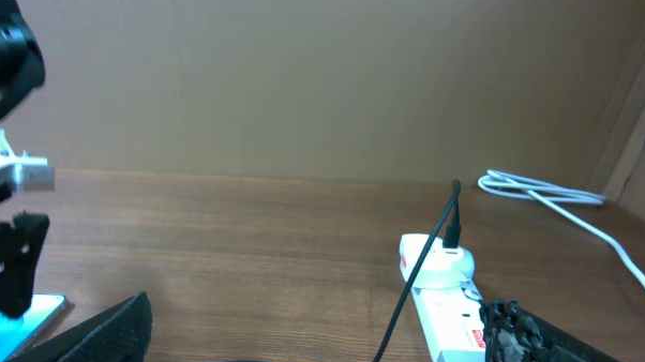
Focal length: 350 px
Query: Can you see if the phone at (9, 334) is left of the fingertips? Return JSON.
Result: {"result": true}
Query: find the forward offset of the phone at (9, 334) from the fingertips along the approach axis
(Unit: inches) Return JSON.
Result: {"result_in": 5.6}
